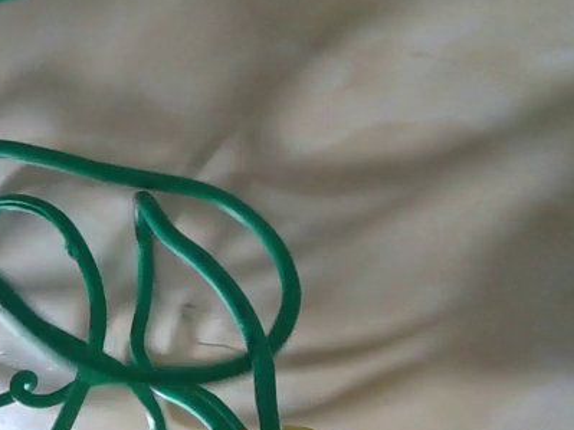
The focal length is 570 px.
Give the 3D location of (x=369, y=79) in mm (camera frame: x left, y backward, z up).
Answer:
(-12, -88, 20)

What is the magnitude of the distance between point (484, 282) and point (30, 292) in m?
0.087

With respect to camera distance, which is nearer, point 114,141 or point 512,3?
point 512,3

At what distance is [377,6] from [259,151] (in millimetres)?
28

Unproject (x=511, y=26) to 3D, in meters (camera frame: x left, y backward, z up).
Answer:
(-0.031, -0.082, 0.026)

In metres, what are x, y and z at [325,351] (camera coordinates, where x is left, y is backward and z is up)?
(-0.007, -0.099, -0.024)

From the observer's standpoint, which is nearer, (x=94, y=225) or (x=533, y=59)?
(x=533, y=59)

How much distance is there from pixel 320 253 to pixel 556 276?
3.6 cm

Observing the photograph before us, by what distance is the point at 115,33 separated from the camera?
0.098 meters

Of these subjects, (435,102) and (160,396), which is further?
(160,396)

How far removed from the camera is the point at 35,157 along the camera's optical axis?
0.107m

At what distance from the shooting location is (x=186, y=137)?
3.86 inches

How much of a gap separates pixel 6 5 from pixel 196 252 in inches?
2.25

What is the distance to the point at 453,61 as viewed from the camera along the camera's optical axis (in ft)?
0.278

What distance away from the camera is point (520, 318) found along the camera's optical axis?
0.089m

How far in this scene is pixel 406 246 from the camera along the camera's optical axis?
92 millimetres

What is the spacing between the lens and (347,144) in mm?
91

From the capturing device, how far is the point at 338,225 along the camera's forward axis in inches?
3.69

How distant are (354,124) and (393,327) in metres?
0.034

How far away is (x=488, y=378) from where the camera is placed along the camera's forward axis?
0.302 feet

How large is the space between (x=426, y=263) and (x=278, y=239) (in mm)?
25
